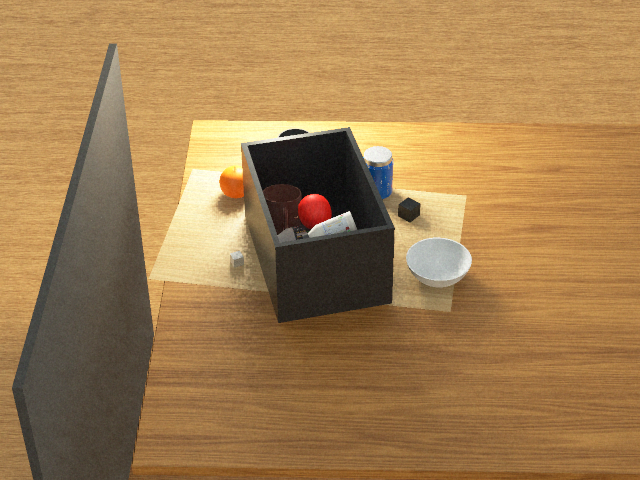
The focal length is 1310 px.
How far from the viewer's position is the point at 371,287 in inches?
113.52

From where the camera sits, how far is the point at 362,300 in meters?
2.902

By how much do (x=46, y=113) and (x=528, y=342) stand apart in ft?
8.699

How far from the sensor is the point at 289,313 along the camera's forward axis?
2875mm

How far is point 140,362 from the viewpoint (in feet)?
12.354

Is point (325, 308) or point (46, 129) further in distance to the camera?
point (46, 129)

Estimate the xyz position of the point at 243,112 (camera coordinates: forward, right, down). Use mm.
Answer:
(4915, -287, -478)

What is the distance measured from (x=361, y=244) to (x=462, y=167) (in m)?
0.612

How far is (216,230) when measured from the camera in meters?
3.130

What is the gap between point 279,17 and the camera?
213.99 inches

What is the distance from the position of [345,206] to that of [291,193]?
15.7 centimetres

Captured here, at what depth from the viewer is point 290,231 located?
9.796 feet

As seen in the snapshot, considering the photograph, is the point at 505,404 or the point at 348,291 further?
the point at 348,291

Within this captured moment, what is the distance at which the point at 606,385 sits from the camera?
2.734 metres

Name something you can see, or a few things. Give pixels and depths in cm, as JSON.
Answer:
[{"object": "cube", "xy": [409, 209], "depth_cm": 312.3}, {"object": "jar", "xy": [380, 168], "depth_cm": 314.6}]

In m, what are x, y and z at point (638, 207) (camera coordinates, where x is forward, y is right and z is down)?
(3.181, 0.772, -0.079)

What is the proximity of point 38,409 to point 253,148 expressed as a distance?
0.819m

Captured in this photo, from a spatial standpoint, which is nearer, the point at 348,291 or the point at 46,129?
the point at 348,291
